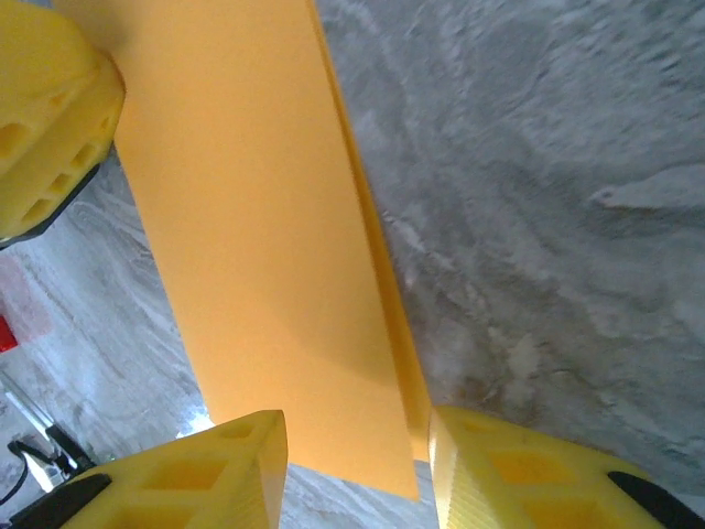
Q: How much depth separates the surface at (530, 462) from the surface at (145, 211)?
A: Looks like 8 centimetres.
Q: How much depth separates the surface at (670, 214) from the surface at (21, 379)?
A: Looks like 42 centimetres.
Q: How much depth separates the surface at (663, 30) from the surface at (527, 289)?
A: Looks like 2 centimetres.
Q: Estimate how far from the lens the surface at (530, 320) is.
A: 8 centimetres from the camera.
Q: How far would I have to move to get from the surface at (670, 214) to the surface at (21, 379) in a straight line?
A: Roughly 60 centimetres in a straight line.
